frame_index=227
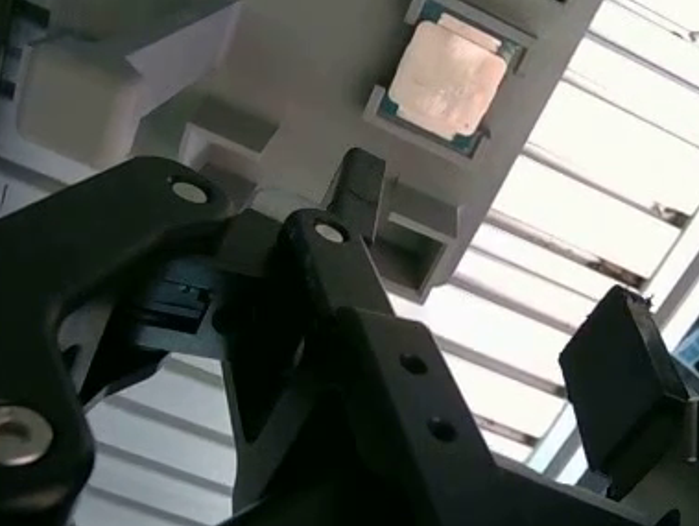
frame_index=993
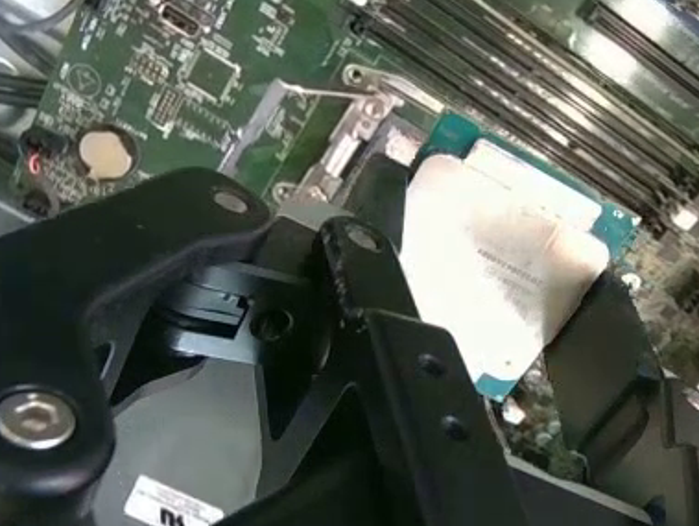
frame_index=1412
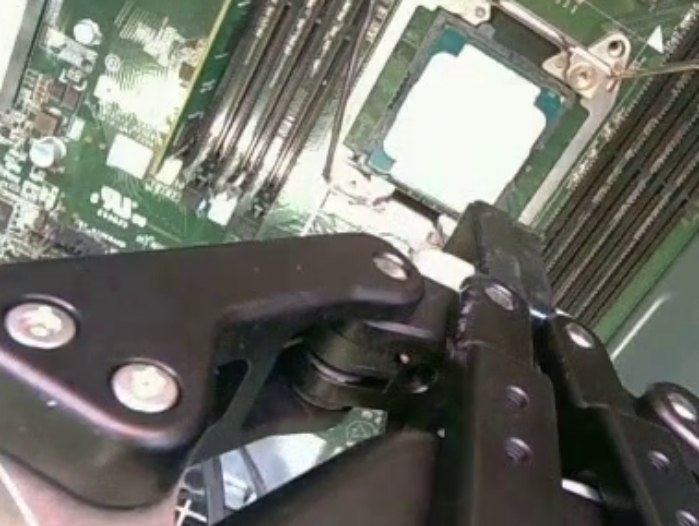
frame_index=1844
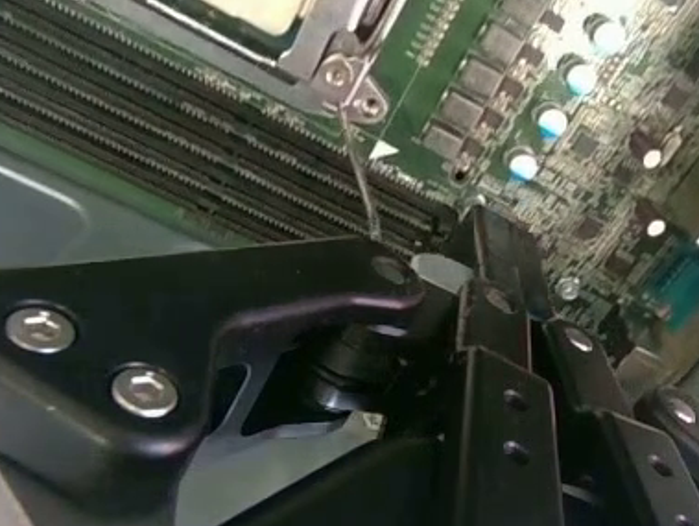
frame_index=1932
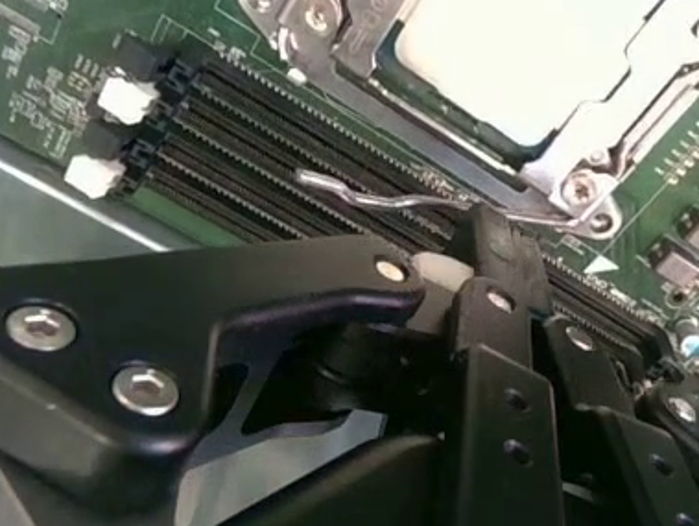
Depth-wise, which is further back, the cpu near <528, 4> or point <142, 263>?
The cpu near <528, 4>
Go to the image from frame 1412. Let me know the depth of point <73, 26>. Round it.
25 cm
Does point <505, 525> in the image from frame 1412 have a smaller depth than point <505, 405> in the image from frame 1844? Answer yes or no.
Yes
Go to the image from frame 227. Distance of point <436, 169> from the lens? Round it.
35 cm
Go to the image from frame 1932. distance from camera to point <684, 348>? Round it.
18 cm
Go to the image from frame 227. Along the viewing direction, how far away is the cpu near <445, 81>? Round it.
32 cm
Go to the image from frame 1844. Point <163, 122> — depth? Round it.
22 cm
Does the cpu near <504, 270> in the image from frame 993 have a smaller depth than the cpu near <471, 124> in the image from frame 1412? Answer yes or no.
Yes
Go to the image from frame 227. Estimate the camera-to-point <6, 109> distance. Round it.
37 cm
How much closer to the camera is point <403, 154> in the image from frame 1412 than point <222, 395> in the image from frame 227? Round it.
19 cm
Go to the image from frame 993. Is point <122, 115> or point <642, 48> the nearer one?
Point <642, 48>
